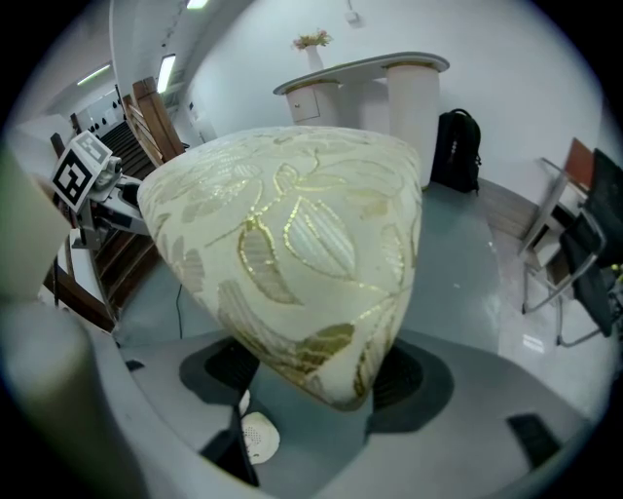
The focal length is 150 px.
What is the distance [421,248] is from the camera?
530 millimetres

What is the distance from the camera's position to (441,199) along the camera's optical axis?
0.716m

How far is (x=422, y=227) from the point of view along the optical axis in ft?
1.967

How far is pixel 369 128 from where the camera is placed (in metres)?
1.049

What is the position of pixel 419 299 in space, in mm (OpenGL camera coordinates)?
(346, -162, -404)

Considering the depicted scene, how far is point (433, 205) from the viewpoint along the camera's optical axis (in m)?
0.697

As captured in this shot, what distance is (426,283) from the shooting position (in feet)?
1.414

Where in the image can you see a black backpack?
(456, 146)

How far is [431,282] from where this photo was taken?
428 mm

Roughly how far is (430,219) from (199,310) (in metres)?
1.213

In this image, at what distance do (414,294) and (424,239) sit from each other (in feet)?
0.930

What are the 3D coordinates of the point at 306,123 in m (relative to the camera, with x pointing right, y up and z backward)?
(-0.049, 0.928, -0.879)

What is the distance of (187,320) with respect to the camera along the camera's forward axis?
52.9 cm
